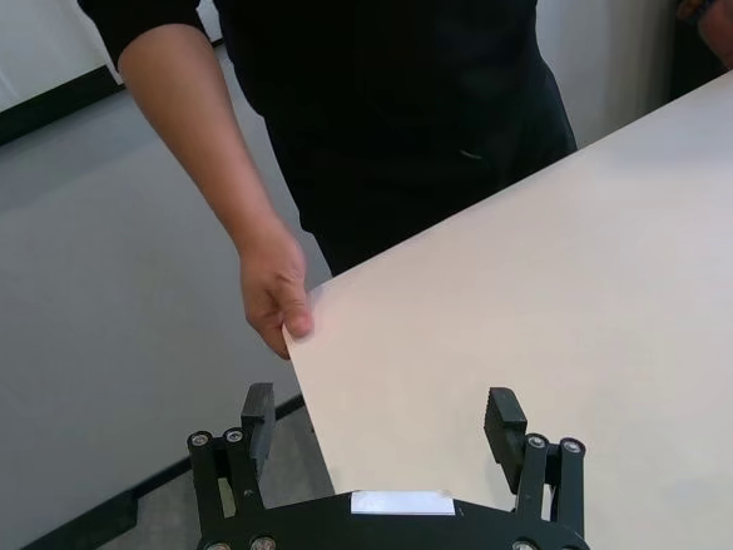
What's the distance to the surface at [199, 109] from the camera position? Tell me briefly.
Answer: Approximately 16.3 inches.
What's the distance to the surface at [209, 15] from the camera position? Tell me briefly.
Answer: Approximately 41.0 inches.
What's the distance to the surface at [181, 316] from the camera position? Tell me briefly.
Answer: Approximately 49.8 inches.
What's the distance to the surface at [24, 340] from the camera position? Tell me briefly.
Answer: Approximately 44.9 inches.
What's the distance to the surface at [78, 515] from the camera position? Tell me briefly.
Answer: Approximately 54.5 inches.
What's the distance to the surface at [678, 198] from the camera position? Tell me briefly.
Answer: Approximately 14.1 inches.
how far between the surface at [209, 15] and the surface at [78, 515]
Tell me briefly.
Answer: Approximately 55.0 inches.
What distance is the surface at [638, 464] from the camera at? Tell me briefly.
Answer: 8.2 inches from the camera.
